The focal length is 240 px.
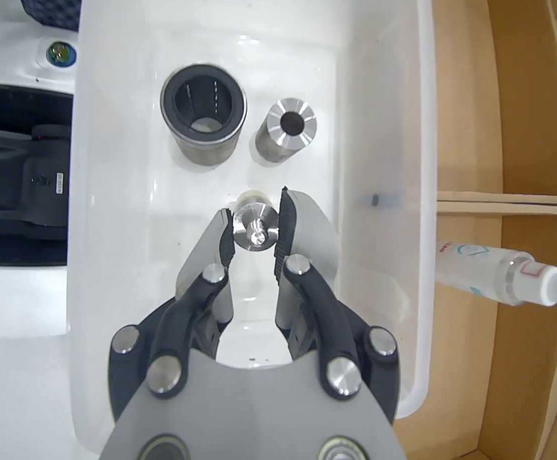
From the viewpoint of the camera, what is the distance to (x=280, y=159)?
0.655 feet

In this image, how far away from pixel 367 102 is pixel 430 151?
0.245ft

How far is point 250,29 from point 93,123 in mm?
163

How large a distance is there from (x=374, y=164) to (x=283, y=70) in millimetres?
122

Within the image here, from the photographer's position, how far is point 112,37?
0.409 ft

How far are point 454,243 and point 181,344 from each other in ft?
0.771

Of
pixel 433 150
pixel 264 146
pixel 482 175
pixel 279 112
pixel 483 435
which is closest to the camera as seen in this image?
pixel 433 150

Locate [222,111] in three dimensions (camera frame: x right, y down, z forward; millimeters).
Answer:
(-41, -84, 162)

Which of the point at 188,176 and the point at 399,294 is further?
the point at 188,176

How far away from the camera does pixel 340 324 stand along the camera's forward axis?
7.3 cm

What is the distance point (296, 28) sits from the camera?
0.191 metres

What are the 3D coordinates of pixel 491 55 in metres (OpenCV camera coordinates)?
(0.262, -0.210, 0.262)

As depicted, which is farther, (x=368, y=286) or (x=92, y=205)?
(x=368, y=286)

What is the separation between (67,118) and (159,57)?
388mm

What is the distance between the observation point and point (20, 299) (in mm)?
372

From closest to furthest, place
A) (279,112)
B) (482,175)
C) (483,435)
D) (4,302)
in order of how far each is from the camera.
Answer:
(279,112)
(482,175)
(483,435)
(4,302)

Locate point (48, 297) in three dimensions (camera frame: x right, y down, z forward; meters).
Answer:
(-0.404, 0.121, 0.390)

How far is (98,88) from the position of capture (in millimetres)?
113

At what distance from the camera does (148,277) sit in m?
0.194

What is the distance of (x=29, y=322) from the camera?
387 millimetres

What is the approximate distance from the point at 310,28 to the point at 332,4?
2.9 cm

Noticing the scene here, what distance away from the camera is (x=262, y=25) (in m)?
0.188

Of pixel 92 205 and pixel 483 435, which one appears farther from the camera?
pixel 483 435
